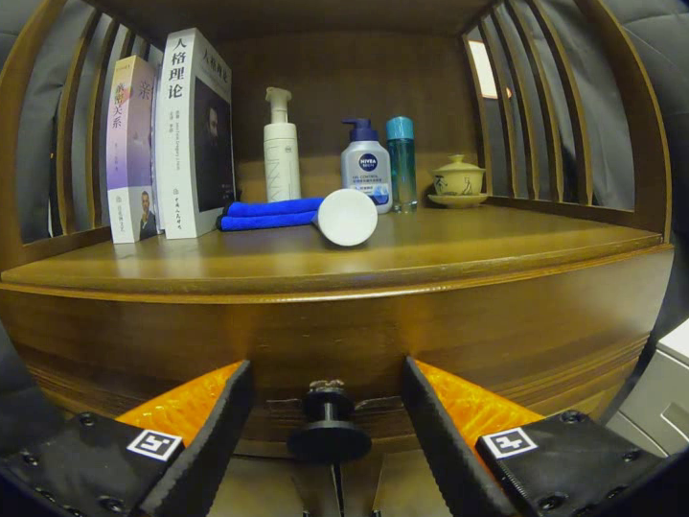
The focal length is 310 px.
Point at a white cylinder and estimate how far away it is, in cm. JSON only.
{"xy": [344, 219], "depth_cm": 18.9}
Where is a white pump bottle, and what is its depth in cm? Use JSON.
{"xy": [280, 130], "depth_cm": 36.2}
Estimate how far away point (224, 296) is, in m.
0.144
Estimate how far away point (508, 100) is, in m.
0.349
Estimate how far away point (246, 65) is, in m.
0.436
